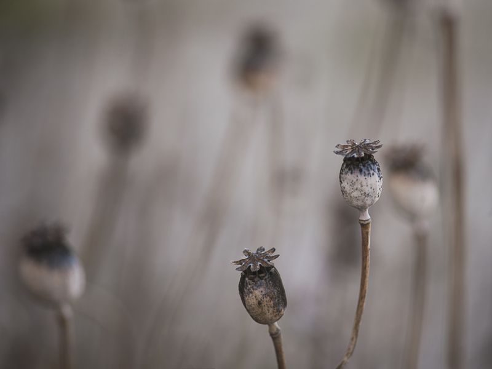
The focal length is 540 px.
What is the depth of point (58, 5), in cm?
44.5
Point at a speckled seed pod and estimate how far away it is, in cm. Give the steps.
Position in the image: (51, 265)
Opposite edges: (35, 228), (66, 302)
Apparent size = √((66 - 35)² + (302 - 228)²) = 80 px
Actual size ≈ 2.9 cm
Distance = focal length × actual size / apparent size = 540 × 2.9 / 80 = 19.6 cm
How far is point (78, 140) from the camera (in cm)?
44.3
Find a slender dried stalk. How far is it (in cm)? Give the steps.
Position in the image: (105, 213)
Opposite edges: (88, 277), (121, 156)
Apparent size = √((121 - 88)² + (277 - 156)²) = 125 px
Actual size ≈ 7.4 cm
Distance = focal length × actual size / apparent size = 540 × 7.4 / 125 = 32.0 cm
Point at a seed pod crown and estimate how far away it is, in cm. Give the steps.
Position in the image: (48, 245)
Opposite edges: (25, 235), (74, 259)
Apparent size = √((74 - 25)² + (259 - 235)²) = 55 px
Actual size ≈ 2.0 cm
Distance = focal length × actual size / apparent size = 540 × 2.0 / 55 = 19.6 cm
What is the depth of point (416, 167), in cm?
20.8
